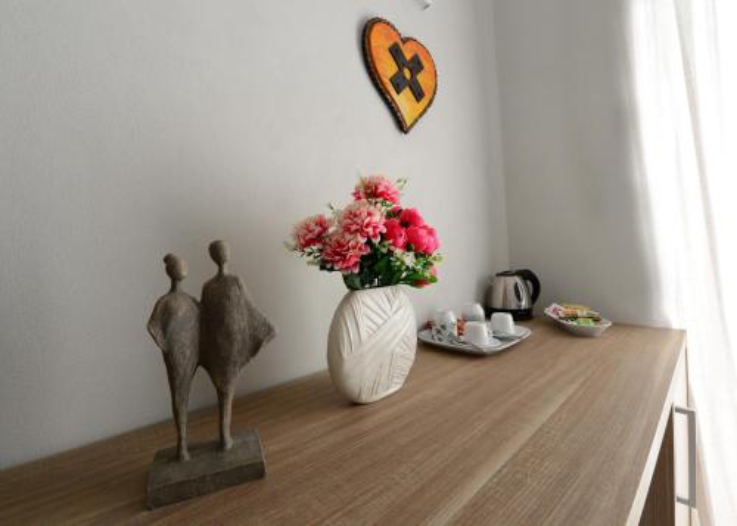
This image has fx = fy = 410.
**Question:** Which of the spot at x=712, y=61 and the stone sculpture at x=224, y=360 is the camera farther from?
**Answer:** the spot at x=712, y=61

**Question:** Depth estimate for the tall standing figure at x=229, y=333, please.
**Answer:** 23.1 inches

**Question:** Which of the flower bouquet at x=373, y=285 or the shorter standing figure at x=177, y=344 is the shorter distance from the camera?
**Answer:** the shorter standing figure

